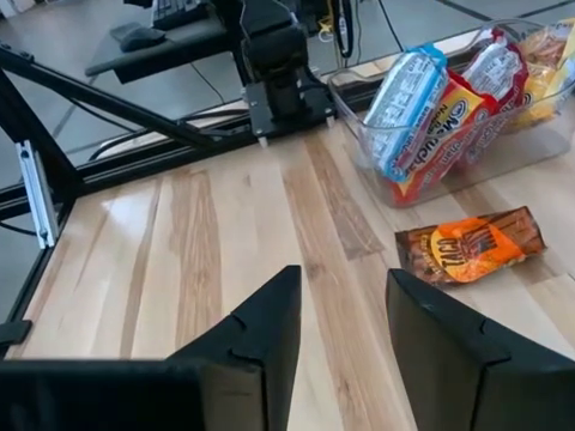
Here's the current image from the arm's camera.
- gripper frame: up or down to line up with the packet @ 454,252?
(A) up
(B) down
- (B)
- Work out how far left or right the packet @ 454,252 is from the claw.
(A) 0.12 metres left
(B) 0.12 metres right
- (B)
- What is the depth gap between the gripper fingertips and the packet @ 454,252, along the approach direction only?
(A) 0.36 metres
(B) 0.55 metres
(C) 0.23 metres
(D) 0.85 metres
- (C)
